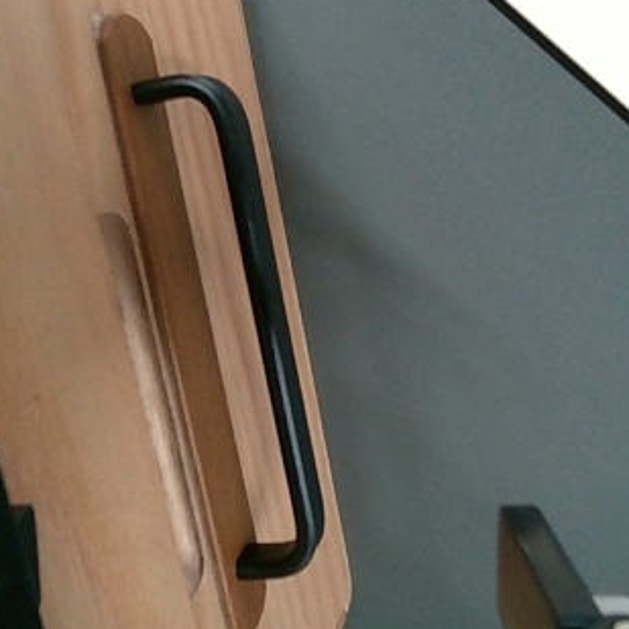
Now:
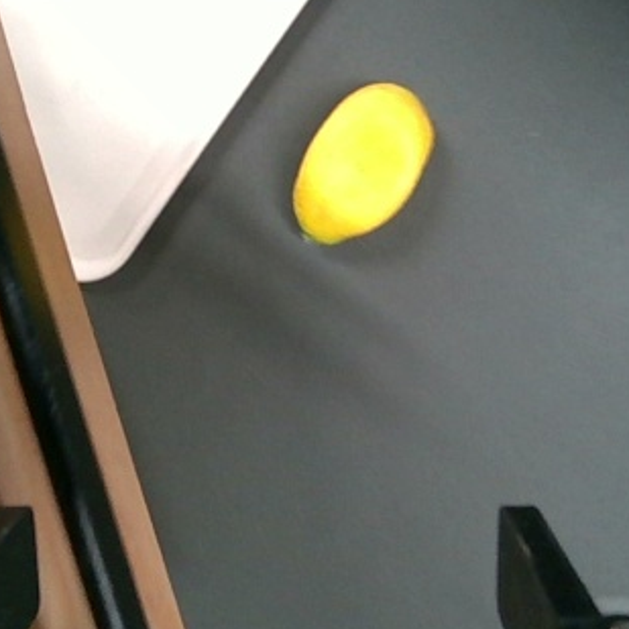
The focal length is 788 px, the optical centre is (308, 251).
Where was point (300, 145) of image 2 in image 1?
out of view
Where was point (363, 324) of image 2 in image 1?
out of view
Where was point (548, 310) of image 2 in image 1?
out of view
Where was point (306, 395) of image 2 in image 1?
out of view
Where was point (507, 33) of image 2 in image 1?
out of view
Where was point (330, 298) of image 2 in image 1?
out of view
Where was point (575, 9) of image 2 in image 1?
out of view
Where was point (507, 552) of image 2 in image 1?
on the gripper
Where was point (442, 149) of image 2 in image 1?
out of view
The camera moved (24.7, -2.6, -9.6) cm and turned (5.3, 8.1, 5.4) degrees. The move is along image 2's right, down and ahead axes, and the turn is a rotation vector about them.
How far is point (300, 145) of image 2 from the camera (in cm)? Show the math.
In image 1: out of view, so can't triangulate
Depth ≈ 42.1 cm
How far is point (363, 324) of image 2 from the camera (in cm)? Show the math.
In image 1: out of view, so can't triangulate
Depth ≈ 43.0 cm
